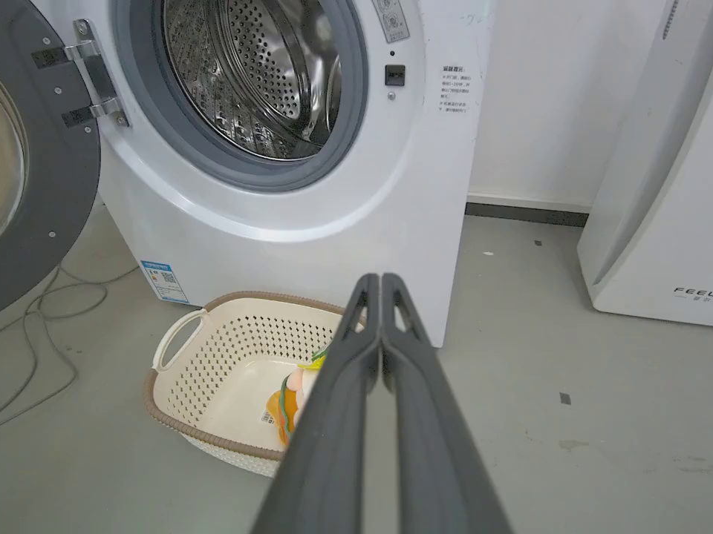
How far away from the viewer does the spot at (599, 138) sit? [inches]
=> 31.9 inches
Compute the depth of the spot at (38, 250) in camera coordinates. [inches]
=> 19.9 inches
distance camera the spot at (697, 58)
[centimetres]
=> 44.5 centimetres
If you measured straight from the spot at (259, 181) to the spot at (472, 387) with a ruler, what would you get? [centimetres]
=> 49.5 centimetres
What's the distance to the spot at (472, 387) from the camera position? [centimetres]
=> 63.7 centimetres
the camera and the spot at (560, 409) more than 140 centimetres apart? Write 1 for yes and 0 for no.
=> 0
